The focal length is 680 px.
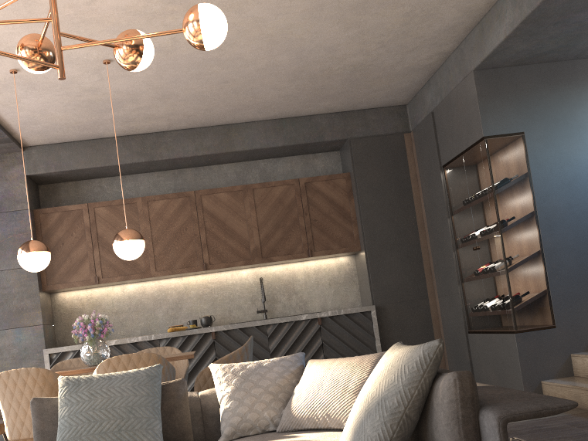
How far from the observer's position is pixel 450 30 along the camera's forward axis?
5.74m

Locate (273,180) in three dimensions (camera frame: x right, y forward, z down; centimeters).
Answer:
(-24, 776, -45)

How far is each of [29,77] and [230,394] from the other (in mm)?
3323

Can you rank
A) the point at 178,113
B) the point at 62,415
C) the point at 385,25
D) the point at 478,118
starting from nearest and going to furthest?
the point at 62,415 < the point at 385,25 < the point at 478,118 < the point at 178,113

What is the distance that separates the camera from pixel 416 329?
282 inches

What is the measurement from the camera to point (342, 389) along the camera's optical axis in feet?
10.1

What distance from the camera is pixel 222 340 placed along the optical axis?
6854 millimetres

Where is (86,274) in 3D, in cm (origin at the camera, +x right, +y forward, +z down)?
(-217, 700, 56)

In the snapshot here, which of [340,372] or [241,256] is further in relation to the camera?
[241,256]

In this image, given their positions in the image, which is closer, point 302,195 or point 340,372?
point 340,372

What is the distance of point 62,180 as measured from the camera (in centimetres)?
738

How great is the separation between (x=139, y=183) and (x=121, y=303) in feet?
4.44

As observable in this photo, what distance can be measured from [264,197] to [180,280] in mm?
1308

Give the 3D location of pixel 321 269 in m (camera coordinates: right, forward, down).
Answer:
(0.30, 7.66, 0.56)

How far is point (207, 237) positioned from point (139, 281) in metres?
0.91

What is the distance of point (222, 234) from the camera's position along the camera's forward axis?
23.8 feet

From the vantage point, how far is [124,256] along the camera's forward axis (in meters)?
4.97

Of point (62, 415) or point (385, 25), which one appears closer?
point (62, 415)

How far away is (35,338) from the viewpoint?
264 inches

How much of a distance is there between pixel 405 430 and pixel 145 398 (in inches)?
60.0

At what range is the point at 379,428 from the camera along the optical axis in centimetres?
211

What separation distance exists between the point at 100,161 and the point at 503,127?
3.94 m

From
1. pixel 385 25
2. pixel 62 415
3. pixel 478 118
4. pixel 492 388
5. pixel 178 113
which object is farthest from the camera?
pixel 178 113
